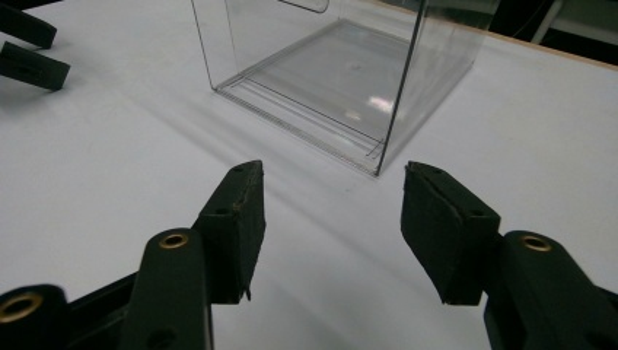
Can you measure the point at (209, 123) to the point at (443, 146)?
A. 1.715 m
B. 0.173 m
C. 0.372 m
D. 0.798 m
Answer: B.
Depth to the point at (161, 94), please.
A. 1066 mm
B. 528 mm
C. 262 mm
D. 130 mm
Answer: C.
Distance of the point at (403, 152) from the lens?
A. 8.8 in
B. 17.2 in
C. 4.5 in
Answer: A.
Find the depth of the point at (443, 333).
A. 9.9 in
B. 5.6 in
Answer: B.
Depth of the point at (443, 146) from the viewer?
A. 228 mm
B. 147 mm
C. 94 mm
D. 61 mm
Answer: A.
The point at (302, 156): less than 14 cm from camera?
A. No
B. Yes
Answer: A.
